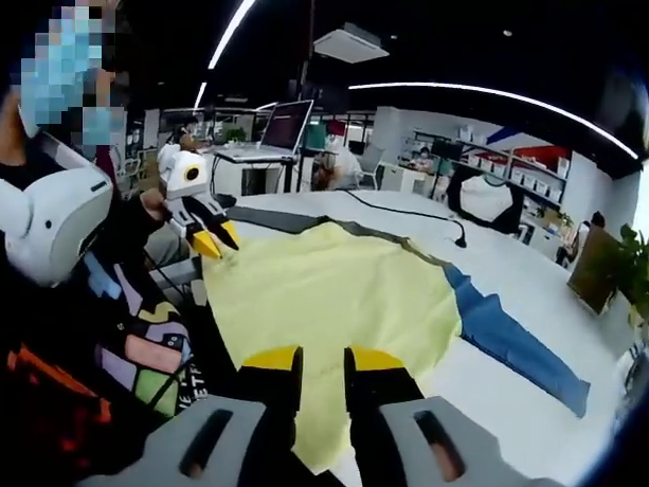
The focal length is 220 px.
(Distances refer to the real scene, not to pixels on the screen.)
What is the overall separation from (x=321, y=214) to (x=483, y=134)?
554.9 centimetres

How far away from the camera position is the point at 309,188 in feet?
8.062

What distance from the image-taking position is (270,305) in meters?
0.264

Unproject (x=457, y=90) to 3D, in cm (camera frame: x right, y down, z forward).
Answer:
(293.4, -338.1, 339.0)

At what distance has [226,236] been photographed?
12.58 inches

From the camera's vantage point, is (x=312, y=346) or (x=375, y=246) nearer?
(x=312, y=346)

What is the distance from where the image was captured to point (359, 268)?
37.3 cm

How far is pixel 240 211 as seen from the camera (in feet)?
1.787

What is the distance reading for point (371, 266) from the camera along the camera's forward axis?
384 millimetres

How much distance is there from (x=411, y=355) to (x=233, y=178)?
2.189m

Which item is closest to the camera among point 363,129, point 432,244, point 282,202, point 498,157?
point 432,244

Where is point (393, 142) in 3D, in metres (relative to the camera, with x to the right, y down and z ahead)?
(1.961, -2.890, 5.704)

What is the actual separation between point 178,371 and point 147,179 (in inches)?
191.96

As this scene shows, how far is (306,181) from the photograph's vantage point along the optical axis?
7.897ft

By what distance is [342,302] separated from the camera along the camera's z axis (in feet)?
0.950

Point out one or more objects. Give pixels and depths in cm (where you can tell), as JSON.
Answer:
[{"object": "blue cloth", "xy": [517, 347]}, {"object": "white table", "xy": [497, 400]}, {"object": "garment", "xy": [327, 301], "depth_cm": 28.7}]

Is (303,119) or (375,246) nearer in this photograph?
(375,246)

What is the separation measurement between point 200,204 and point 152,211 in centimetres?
8.6
